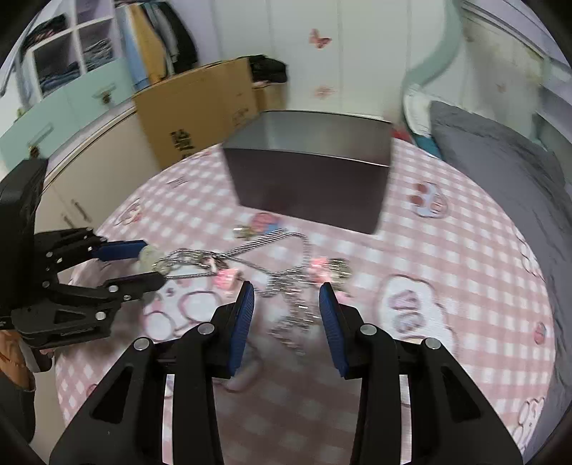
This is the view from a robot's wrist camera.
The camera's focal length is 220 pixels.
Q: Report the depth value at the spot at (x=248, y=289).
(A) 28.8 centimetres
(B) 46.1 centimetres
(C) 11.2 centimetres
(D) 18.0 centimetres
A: C
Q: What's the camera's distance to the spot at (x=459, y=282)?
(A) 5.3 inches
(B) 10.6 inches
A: A
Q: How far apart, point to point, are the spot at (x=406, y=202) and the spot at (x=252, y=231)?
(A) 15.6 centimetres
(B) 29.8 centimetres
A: A
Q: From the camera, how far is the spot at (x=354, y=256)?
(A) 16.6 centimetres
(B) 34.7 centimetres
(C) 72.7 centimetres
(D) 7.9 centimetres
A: A
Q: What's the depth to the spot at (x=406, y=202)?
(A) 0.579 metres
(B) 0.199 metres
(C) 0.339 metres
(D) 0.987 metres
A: B
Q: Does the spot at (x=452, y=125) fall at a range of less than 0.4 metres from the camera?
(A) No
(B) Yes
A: A
